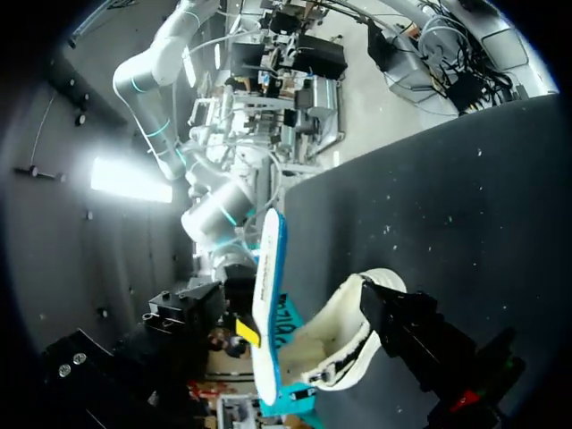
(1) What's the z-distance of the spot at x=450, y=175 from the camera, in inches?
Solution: about 4.7 inches
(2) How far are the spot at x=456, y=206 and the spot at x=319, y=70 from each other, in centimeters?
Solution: about 218.2 centimeters
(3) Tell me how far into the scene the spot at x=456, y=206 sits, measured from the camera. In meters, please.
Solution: about 0.115 meters
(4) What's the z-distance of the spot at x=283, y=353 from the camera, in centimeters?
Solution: about 21.8 centimeters
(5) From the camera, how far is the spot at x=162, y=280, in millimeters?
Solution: about 4085 millimeters
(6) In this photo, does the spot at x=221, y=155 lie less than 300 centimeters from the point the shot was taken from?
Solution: yes
